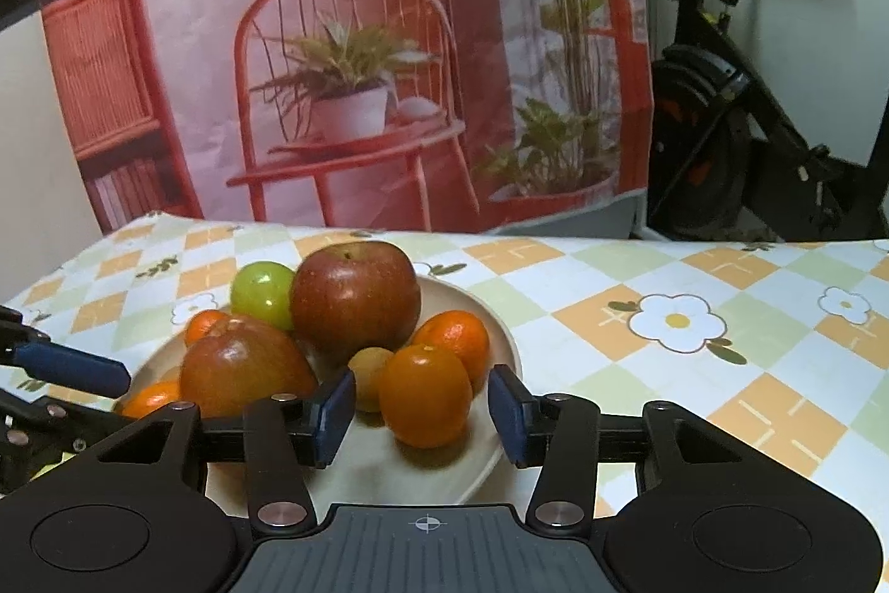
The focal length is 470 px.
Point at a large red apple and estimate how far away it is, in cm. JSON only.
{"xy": [354, 295], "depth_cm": 20.6}
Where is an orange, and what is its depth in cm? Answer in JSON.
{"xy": [424, 383], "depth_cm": 14.4}
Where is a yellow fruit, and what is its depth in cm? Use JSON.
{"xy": [368, 364], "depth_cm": 19.2}
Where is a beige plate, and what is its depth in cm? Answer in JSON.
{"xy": [371, 469], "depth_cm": 17.5}
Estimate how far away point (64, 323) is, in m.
0.333
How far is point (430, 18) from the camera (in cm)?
78.8
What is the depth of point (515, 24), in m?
0.843
